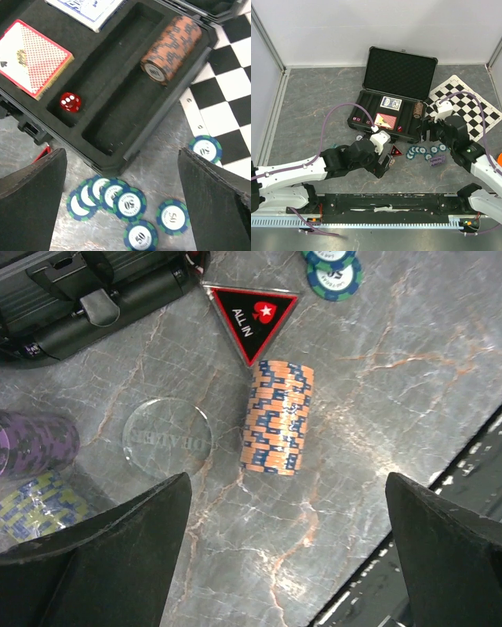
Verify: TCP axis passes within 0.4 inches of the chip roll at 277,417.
no
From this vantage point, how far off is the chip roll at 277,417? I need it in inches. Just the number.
7.9
